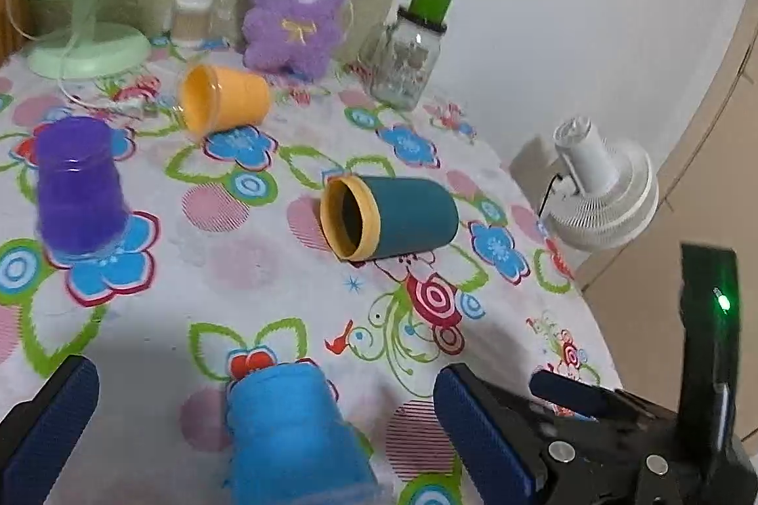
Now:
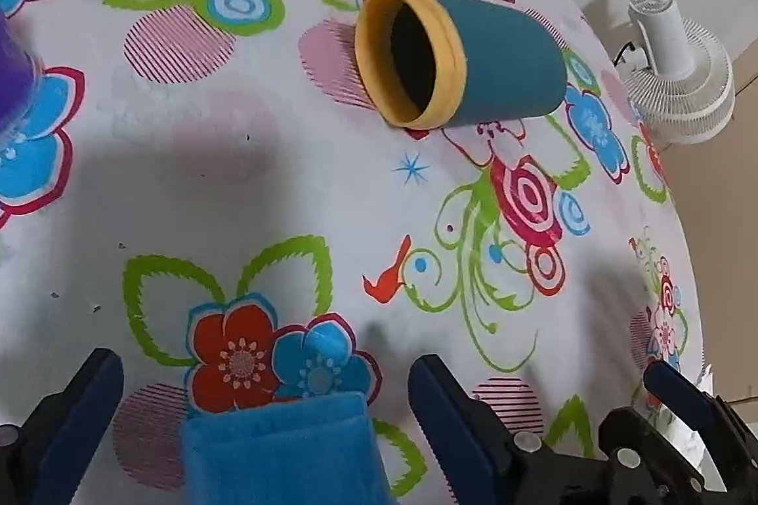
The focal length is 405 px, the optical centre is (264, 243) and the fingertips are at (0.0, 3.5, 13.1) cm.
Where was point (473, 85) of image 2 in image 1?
[386, 235]
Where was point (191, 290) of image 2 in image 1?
[228, 342]
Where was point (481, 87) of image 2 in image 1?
[393, 235]
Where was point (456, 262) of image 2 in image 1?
[382, 334]
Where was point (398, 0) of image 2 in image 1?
[345, 186]
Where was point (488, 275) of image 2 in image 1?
[405, 342]
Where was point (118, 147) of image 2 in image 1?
[184, 265]
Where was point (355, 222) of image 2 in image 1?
[320, 312]
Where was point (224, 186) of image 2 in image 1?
[245, 290]
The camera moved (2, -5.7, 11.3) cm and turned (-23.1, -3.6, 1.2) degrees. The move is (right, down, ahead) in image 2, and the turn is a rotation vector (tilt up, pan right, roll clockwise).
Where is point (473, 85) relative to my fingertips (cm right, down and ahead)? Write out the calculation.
In image 1: (386, 235)
Lens distortion: too large to triangulate
Estimated depth: about 13.7 cm
Right of the camera: about 8.4 cm
Down from the camera: about -6.3 cm
Offset = (right, down, depth) - fingertips = (8.4, -6.3, 13.7) - (0.0, 3.5, 13.1) = (8.4, -9.8, 0.6) cm
Between the fingers? no
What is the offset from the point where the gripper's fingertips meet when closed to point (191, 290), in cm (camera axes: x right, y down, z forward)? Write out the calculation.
In image 1: (228, 342)
Lens distortion: small
Without the rotation = (228, 342) rotated by (23.1, 3.6, -1.2) degrees = (255, 177)
Shift in y = 177 - 290 = -113 px
Pixels from centre = 177 - 243 = -66 px
Depth = (focal length * move down - pixels from centre * move ahead) / shift = (405 * (-5.7) - (-66) * 11.3) / (-113) = (-2308.5 - (-745.8)) / (-113) = -1562.7 / (-113) = 13.8 cm
Right of the camera = (x - centre x) * depth / focal length = (191 - 264) * 13.8 / 405 = -2.5 cm
Down from the camera = (y - centre y) * depth / focal length = (290 - 243) * 13.8 / 405 = 1.6 cm
Offset = (right, down, depth) - fingertips = (-2.5, 1.6, 13.8) - (0.0, 3.5, 13.1) = (-2.5, -1.9, 0.7) cm
Between the fingers? maybe
